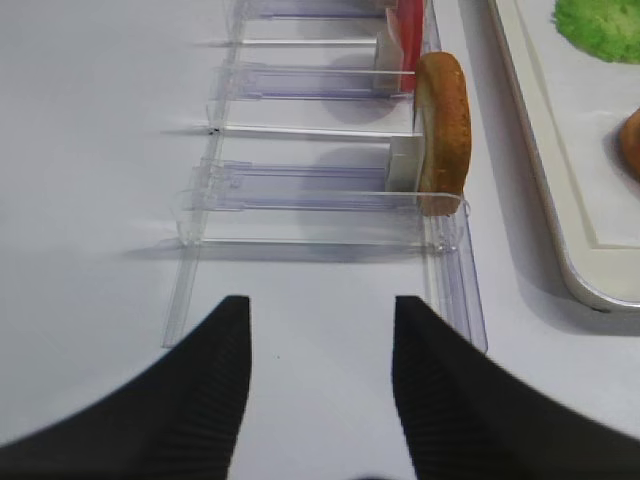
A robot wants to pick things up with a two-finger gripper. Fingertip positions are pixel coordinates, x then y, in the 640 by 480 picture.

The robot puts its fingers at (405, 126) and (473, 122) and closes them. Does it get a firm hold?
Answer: Yes

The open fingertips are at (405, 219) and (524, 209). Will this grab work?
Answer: No

